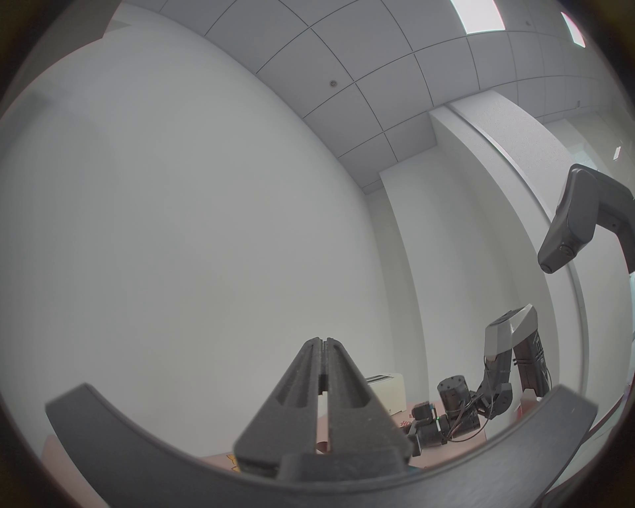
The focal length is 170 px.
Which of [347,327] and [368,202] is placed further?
[368,202]

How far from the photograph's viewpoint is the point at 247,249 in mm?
562

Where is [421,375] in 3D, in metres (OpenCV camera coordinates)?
(0.910, 1.080, 1.206)

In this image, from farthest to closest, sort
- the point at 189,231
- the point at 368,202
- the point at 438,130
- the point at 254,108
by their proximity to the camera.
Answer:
1. the point at 368,202
2. the point at 438,130
3. the point at 254,108
4. the point at 189,231

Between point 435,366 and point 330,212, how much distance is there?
1438 mm

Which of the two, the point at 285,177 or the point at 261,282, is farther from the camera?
the point at 285,177

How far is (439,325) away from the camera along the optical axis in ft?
3.814

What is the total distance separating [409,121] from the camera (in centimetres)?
147.7

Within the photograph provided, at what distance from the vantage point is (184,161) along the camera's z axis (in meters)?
0.424

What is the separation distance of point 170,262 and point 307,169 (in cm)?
102.2

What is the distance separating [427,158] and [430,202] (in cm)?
68.8

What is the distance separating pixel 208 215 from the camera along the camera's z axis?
471 mm

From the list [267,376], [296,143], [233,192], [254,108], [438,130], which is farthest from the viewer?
[438,130]

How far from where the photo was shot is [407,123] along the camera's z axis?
1505 millimetres

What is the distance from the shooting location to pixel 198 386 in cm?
30.6

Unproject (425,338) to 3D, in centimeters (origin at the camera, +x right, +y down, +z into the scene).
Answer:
(85.9, 68.1, 118.8)

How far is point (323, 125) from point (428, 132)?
1231 millimetres

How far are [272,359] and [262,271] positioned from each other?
29.9 centimetres

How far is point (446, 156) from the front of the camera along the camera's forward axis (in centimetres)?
157.0

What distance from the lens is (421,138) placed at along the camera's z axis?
163.7cm

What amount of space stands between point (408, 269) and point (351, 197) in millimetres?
952

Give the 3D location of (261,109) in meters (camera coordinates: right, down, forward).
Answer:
(-0.363, -0.913, 0.859)
